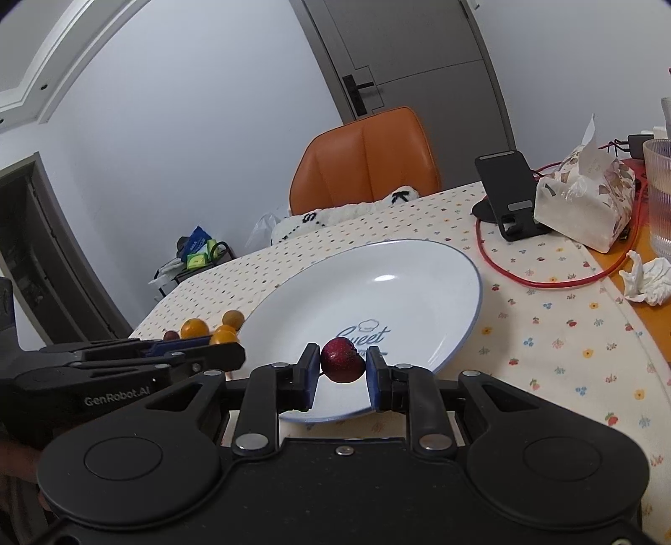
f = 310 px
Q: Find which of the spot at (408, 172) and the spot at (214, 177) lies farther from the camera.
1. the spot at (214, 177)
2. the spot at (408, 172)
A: 1.
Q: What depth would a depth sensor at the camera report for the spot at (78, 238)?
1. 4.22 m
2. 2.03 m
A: 2.
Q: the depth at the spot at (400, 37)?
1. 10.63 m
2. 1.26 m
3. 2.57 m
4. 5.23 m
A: 2.
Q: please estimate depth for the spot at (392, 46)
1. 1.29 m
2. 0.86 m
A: 1.
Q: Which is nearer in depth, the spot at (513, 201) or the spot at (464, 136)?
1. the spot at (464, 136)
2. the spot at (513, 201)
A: 2.
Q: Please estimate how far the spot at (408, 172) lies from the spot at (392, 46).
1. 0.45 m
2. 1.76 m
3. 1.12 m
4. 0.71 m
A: 3.
